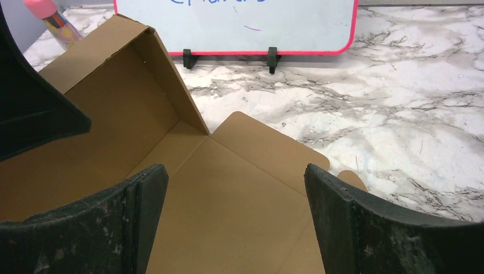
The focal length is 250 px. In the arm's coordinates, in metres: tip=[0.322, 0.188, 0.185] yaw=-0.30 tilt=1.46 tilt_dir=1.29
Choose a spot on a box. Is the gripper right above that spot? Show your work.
Box: pixel (236, 228)
Where the gripper would land: (266, 234)
Offset right in the image ≈ -0.037 m
Offset up in the image ≈ 0.008 m
Image right, in the arm's axes = (cos(yaw), sin(yaw)) = (cos(-0.30), sin(-0.30)) = (0.955, -0.296)
Image up, in the arm's axes = (-sin(yaw), cos(yaw)) = (0.296, 0.955)
Move = offset right × image right + offset up × image up = -0.037 × (0.955, -0.296) + 0.008 × (0.296, 0.955) = (-0.033, 0.019) m
Target = tip + move = (0.322, 0.188) + (-0.033, 0.019) = (0.289, 0.207) m
Length of the move = √((-0.033)² + 0.019²) = 0.038 m
Lined up (within 0.02 m)? 0.038 ≥ 0.02, so no
